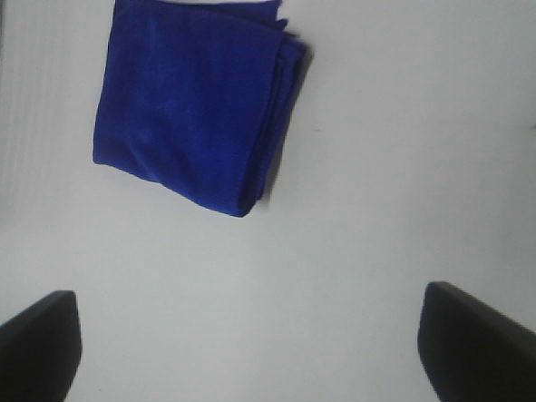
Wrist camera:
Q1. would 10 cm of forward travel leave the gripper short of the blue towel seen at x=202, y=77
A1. Yep.

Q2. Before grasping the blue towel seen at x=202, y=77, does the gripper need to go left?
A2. Yep.

